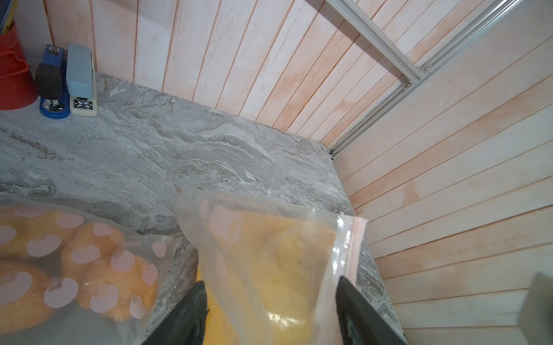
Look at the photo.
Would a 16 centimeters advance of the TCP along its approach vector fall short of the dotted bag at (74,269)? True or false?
False.
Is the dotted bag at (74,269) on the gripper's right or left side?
Left.
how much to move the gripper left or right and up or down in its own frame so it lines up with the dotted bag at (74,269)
Left by 21.7 centimeters / down by 9.3 centimeters.
